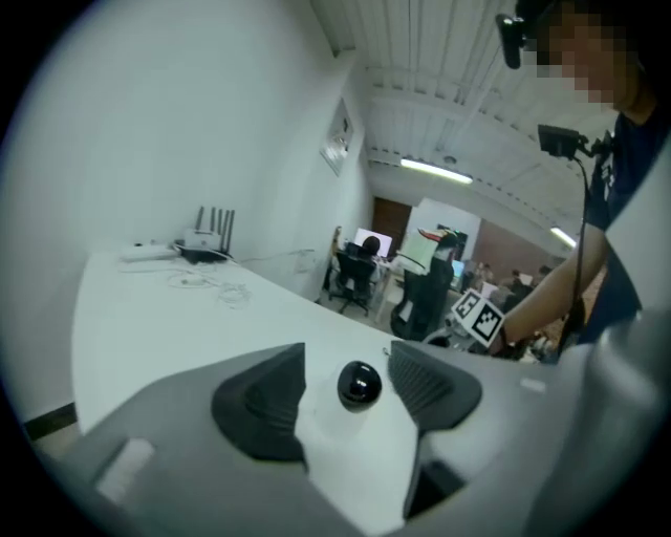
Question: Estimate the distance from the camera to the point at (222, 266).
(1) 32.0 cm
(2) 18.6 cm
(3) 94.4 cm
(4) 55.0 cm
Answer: (4)

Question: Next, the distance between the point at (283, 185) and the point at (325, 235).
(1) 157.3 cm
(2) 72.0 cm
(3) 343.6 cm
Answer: (2)

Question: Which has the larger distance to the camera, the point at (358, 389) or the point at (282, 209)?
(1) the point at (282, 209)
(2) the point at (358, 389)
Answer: (1)

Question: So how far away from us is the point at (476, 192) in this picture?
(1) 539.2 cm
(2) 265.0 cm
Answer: (2)

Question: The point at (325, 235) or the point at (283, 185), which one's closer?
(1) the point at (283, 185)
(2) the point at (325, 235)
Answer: (1)

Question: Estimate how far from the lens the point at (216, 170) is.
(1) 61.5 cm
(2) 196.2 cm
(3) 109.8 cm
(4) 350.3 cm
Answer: (1)

